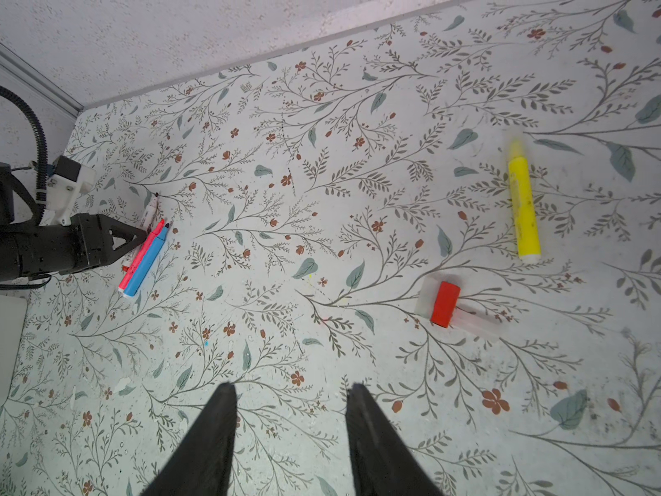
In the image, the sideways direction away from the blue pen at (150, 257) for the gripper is right.
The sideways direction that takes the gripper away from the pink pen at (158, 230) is right.
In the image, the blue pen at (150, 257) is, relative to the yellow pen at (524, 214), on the left.
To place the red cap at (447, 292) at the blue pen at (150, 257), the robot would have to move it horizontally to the left in the image.
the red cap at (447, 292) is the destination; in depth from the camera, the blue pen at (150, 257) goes closer
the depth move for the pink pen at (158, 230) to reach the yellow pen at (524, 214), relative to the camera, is closer
